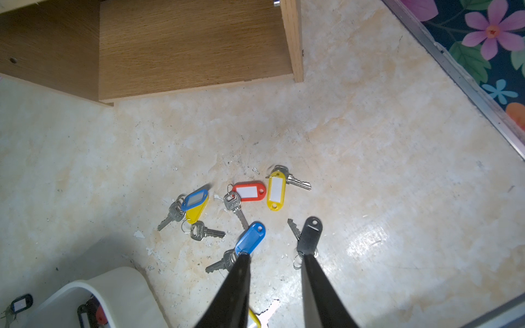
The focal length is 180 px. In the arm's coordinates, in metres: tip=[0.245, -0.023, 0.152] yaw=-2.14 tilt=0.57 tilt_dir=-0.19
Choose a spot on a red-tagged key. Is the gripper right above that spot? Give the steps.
Red-tagged key: at (250, 190)
Spot straight below the gripper: (295, 210)
Offset right in the image ≈ -0.059 m
Offset up in the image ≈ 0.022 m
Image right, in the arm's axes = (cos(yaw), sin(yaw)) = (cos(-2.14), sin(-2.14)) = (-0.539, -0.842)
Image up, in the arm's axes = (-sin(yaw), cos(yaw)) = (0.842, -0.539)
Move = offset right × image right + offset up × image up = -0.059 × (-0.539, -0.842) + 0.022 × (0.842, -0.539) = (0.050, 0.038) m
Goal = tip + move = (0.245, -0.023) + (0.050, 0.038) = (0.295, 0.015) m
Length of the move = √(0.050² + 0.038²) = 0.063 m
Lined up (within 0.02 m)? 0.063 ≥ 0.02, so no
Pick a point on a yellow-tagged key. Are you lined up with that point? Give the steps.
Yellow-tagged key: at (277, 178)
Spot straight below the gripper: (295, 210)
Offset right in the image ≈ -0.022 m
Offset up in the image ≈ 0.040 m
Image right, in the arm's axes = (cos(yaw), sin(yaw)) = (cos(-2.14), sin(-2.14)) = (-0.539, -0.842)
Image up, in the arm's axes = (-sin(yaw), cos(yaw)) = (0.842, -0.539)
Move = offset right × image right + offset up × image up = -0.022 × (-0.539, -0.842) + 0.040 × (0.842, -0.539) = (0.046, -0.003) m
Goal = tip + move = (0.245, -0.023) + (0.046, -0.003) = (0.291, -0.026) m
Length of the move = √(0.046² + (-0.003)²) = 0.046 m
Lined up (within 0.02 m)? 0.046 ≥ 0.02, so no
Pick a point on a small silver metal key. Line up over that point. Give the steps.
Small silver metal key: at (232, 198)
Spot straight below the gripper: (295, 210)
Offset right in the image ≈ -0.085 m
Offset up in the image ≈ 0.012 m
Image right, in the arm's axes = (cos(yaw), sin(yaw)) = (cos(-2.14), sin(-2.14)) = (-0.539, -0.842)
Image up, in the arm's axes = (-sin(yaw), cos(yaw)) = (0.842, -0.539)
Move = offset right × image right + offset up × image up = -0.085 × (-0.539, -0.842) + 0.012 × (0.842, -0.539) = (0.056, 0.065) m
Goal = tip + move = (0.245, -0.023) + (0.056, 0.065) = (0.301, 0.042) m
Length of the move = √(0.056² + 0.065²) = 0.086 m
Lined up before the move (within 0.02 m)? 0.086 ≥ 0.02, so no
